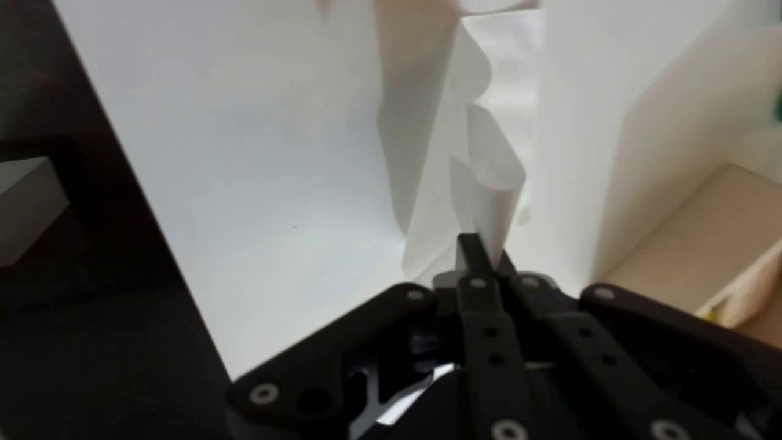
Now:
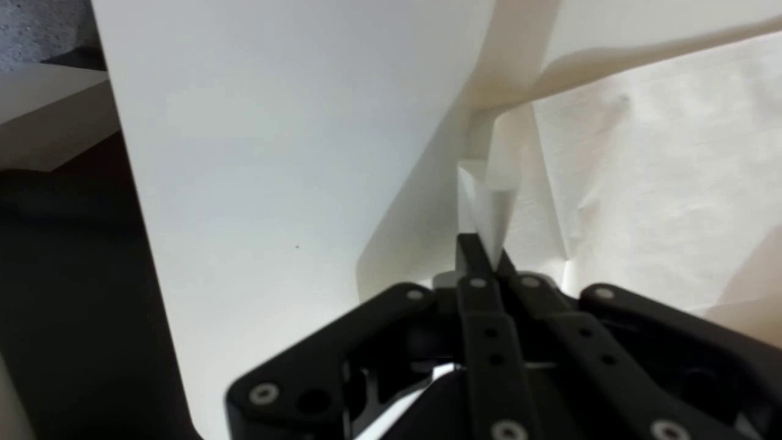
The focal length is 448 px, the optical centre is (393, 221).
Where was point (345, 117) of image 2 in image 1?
[308, 114]
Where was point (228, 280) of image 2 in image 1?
[248, 272]
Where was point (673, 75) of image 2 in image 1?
[531, 24]
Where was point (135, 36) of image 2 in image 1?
[135, 94]
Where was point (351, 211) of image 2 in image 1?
[331, 187]
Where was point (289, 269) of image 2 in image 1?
[295, 249]
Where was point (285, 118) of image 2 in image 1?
[263, 128]
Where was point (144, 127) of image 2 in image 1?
[155, 164]
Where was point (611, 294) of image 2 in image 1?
on the gripper
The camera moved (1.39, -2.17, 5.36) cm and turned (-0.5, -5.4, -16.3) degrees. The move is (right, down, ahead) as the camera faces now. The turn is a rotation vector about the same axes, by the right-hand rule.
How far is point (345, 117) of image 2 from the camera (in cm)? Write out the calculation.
Match in image 1: (308, 114)
Lens distortion: small
With the camera's turn undone = (308, 114) rotated by (0.5, 5.4, 16.3) degrees = (384, 98)
Shift in x = 384 - 345 = 39 px
Pixels from centre = 384 - 393 = -9 px
Depth = (focal length · move right - pixels from centre · move ahead) / shift = (448 · 1.39 - (-9) · 5.36) / 39 = (622.72 - (-48.24)) / 39 = 670.96 / 39 = 17.2 cm
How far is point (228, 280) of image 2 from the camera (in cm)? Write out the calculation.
Match in image 1: (248, 272)
Lens distortion: small
With the camera's turn undone = (248, 272) rotated by (0.5, 5.4, 16.3) degrees = (285, 231)
Shift in x = 285 - 228 = 57 px
Pixels from centre = 285 - 393 = -108 px
Depth = (focal length · move right - pixels from centre · move ahead) / shift = (448 · 1.39 - (-108) · 5.36) / 57 = (622.72 - (-578.88)) / 57 = 1201.6 / 57 = 21.1 cm
